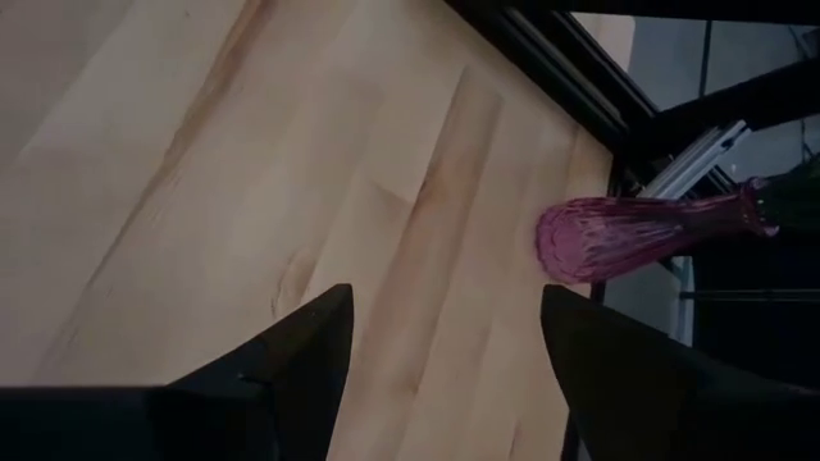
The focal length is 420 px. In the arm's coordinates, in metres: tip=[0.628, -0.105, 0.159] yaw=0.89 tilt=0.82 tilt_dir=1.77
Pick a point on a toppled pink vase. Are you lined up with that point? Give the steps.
Toppled pink vase: pixel (629, 233)
Going straight down, the gripper lands at: (288, 323)
Offset right in the image ≈ 0.212 m
Offset up in the image ≈ 0.062 m
Image right, in the arm's axes = (cos(yaw), sin(yaw)) = (cos(0.89), sin(0.89)) = (0.629, 0.777)
Image up, in the arm's axes = (-sin(yaw), cos(yaw)) = (-0.777, 0.629)
Move = offset right × image right + offset up × image up = 0.212 × (0.629, 0.777) + 0.062 × (-0.777, 0.629) = (0.085, 0.204) m
Target = tip + move = (0.628, -0.105) + (0.085, 0.204) = (0.713, 0.099) m
Distance to move = √(0.085² + 0.204²) = 0.221 m
Lined up (within 0.02 m)? 0.221 ≥ 0.02, so no
